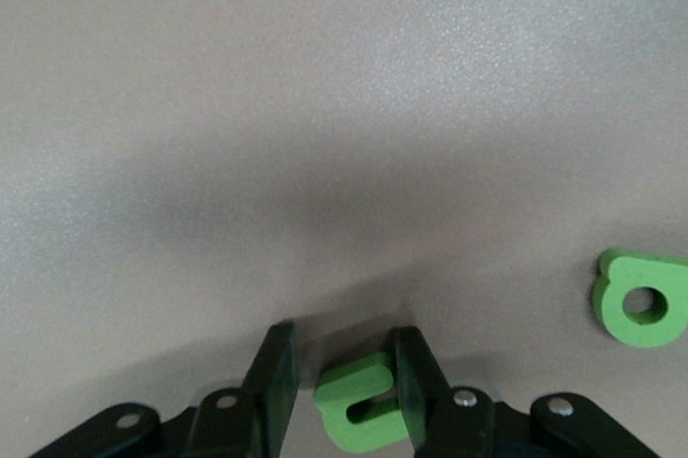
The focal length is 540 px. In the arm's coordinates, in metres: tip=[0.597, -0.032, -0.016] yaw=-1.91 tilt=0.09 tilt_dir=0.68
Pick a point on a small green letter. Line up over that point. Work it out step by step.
Small green letter: at (360, 401)
Going straight down, the gripper lands at: (348, 356)
Error right in the image ≈ 0.005 m
Error up in the image ≈ -0.009 m
Image right, in the arm's axes = (cos(yaw), sin(yaw)) = (cos(-1.91), sin(-1.91)) = (-0.333, -0.943)
Image up, in the arm's axes = (-sin(yaw), cos(yaw)) = (0.943, -0.333)
Move = error right * image right + error up * image up = 0.005 * (-0.333, -0.943) + (-0.009) * (0.943, -0.333) = (-0.010, -0.002) m
Target = tip + move = (0.597, -0.032) + (-0.010, -0.002) = (0.587, -0.034) m
Length of the move = sqrt((-0.010)^2 + (-0.002)^2) = 0.010 m
Lined up to begin with (within 0.02 m)? 0.010 < 0.02, so yes
